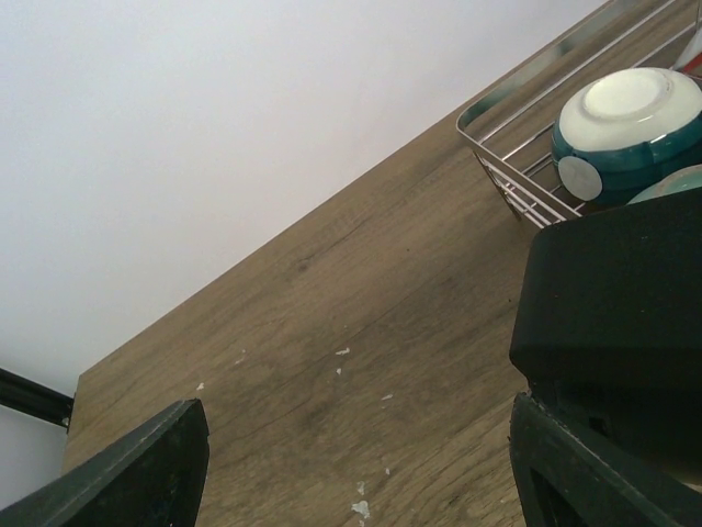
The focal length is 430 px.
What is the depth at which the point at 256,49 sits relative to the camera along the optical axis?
45.1 cm

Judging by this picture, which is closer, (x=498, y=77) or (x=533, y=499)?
(x=533, y=499)

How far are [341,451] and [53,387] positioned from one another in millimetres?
506

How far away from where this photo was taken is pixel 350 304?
451 millimetres

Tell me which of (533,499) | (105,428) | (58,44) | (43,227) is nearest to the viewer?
(533,499)

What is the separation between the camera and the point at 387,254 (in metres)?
0.470

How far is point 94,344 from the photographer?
602 mm

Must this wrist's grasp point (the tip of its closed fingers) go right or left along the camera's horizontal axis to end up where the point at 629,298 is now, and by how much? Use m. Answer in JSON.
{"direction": "right", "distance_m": 0.054}

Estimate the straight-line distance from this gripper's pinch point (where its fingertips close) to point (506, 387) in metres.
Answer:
0.261

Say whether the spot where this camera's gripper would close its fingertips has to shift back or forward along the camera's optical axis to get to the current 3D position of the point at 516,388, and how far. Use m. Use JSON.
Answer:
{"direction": "forward", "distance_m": 0.224}

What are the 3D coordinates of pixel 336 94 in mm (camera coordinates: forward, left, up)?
(510, 23, 205)

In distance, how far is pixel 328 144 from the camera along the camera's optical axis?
1.785 feet

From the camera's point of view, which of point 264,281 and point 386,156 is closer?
point 264,281

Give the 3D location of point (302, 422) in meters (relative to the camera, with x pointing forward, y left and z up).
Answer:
(0.392, 0.049, -0.141)

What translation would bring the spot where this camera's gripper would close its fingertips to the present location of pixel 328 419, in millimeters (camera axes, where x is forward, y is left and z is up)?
(286, 25, -101)

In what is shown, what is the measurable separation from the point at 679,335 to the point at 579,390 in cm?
3.1

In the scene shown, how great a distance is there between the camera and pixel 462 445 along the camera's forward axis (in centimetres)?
31.4

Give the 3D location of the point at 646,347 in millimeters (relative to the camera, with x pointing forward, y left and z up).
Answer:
(80, -55, -15)

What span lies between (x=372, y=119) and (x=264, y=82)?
14.2cm

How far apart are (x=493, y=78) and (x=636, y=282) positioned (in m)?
0.559

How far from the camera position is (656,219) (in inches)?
3.54

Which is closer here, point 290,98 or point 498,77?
point 290,98

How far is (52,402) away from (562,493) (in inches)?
29.00

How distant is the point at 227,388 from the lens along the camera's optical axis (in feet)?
1.519

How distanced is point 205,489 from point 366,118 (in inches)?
17.60

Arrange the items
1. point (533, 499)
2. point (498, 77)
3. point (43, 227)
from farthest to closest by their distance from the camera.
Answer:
point (498, 77)
point (43, 227)
point (533, 499)

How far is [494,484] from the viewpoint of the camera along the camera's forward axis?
289 mm
